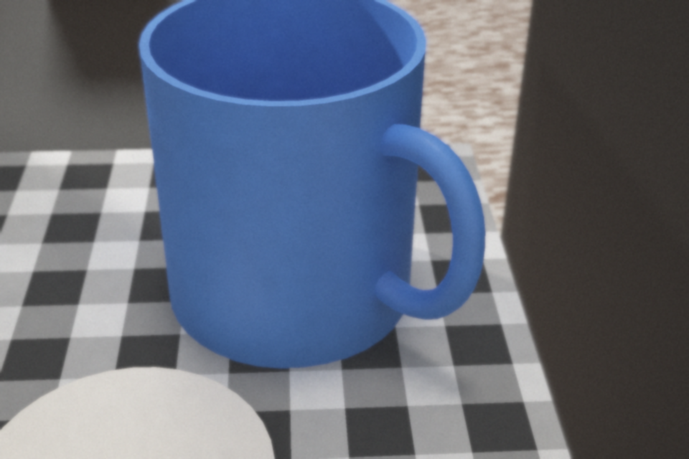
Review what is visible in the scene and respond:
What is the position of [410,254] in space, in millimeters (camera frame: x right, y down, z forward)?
(23, 9, 345)

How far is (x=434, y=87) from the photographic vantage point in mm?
2176

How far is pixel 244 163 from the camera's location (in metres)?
0.28

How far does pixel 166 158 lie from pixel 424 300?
9.4cm

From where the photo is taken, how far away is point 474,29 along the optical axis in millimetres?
2427

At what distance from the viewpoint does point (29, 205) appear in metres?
0.41

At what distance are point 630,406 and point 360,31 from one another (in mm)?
612

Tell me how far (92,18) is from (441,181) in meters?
0.35

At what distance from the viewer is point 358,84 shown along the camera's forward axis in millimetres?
357

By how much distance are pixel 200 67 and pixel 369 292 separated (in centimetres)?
10.2

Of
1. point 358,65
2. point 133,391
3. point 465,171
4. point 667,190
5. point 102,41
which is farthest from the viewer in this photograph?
point 667,190

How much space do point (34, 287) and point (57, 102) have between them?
147 mm

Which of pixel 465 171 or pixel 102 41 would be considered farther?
pixel 102 41

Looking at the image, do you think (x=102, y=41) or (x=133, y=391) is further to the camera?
(x=102, y=41)

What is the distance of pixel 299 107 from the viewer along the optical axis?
0.27 m

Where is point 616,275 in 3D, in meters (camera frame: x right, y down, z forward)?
(0.242, 0.041, 0.860)

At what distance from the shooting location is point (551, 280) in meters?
1.02

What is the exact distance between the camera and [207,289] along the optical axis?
0.32m

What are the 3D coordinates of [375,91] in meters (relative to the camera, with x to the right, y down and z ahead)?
(0.009, -0.040, 0.280)

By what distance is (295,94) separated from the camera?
1.209ft

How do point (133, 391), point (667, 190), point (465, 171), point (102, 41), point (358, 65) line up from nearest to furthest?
point (465, 171) < point (133, 391) < point (358, 65) < point (102, 41) < point (667, 190)

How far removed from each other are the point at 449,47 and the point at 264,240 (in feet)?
6.92

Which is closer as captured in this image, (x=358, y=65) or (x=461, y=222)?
(x=461, y=222)
